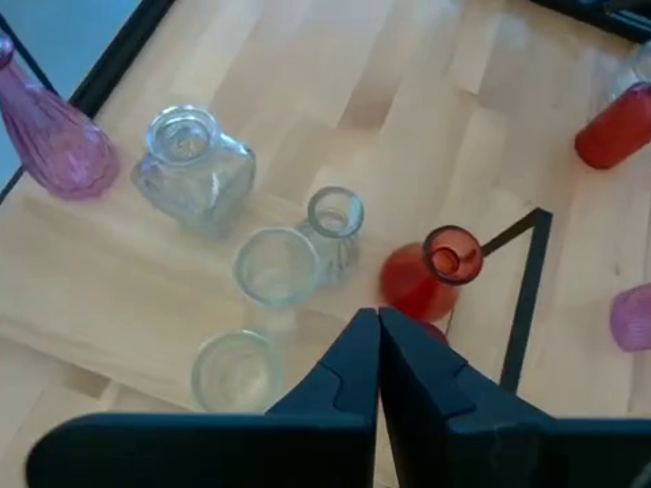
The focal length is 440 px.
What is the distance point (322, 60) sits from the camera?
20.62 inches

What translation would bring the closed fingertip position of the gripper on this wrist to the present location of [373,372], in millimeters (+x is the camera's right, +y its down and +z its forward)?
(-4, 1, -39)

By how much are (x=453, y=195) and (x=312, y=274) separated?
288mm

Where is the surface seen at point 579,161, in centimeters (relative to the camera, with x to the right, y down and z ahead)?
(30.4, -9.8, 51.7)

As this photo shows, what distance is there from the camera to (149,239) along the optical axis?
1.267ft

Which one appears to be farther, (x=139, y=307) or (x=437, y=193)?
(x=437, y=193)

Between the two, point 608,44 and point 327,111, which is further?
point 608,44

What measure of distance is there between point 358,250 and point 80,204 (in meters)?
0.25

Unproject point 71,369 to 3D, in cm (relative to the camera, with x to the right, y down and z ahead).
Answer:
(-22.2, 10.9, 38.3)

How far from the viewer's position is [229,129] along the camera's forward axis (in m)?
0.48

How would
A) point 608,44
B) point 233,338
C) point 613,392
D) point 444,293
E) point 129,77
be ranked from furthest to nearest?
point 608,44
point 129,77
point 613,392
point 233,338
point 444,293

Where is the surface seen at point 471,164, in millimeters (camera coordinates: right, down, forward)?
(166, -91, 499)

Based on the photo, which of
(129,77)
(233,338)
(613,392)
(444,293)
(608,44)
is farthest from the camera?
(608,44)

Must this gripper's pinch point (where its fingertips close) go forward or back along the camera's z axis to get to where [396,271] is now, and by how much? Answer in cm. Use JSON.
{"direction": "forward", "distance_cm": 24.6}

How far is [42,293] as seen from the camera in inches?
14.22

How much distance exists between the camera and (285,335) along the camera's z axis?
1.218 feet

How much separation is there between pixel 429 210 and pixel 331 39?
0.24 meters

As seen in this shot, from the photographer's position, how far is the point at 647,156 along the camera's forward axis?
20.87 inches

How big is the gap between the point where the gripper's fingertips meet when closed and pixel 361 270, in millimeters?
289

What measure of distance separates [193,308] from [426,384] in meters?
0.33

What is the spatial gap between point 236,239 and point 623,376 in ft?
1.33

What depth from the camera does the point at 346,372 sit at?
7.0cm

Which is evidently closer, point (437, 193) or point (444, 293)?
point (444, 293)

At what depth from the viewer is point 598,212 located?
0.50 m

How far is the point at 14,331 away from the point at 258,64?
364 mm

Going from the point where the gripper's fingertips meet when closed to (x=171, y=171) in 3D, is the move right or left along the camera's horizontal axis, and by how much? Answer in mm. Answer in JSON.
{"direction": "left", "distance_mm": 113}

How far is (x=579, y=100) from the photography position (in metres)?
0.55
